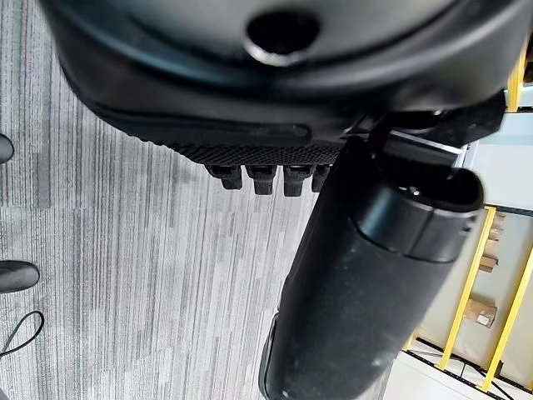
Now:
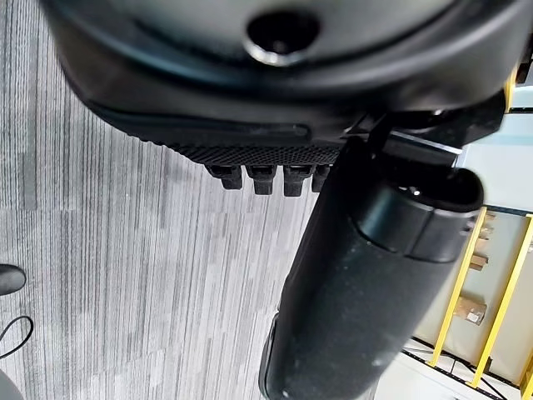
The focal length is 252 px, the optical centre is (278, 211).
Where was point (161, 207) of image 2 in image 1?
[170, 206]
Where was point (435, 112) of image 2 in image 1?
on the gripper
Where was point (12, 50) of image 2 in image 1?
[26, 53]
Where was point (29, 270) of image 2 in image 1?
[42, 267]
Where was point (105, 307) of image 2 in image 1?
[115, 304]
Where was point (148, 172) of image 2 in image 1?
[158, 172]
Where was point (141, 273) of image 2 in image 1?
[151, 271]
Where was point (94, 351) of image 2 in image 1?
[104, 347]
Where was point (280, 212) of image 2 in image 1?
[286, 212]
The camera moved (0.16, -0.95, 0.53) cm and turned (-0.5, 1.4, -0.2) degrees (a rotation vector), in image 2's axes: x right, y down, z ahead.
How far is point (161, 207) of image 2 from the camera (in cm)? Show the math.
Match in image 1: (170, 206)
Lens distortion: small
Corrected for the turn = (170, 206) rotated by (0.5, -1.4, 0.2) degrees = (163, 203)
Parallax in y = 203 - 207 = -4 px, too small to triangulate
Depth: about 69.9 cm
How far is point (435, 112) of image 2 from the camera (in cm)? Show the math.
Match in image 1: it moves with the camera, so can't triangulate
Depth: about 5.7 cm
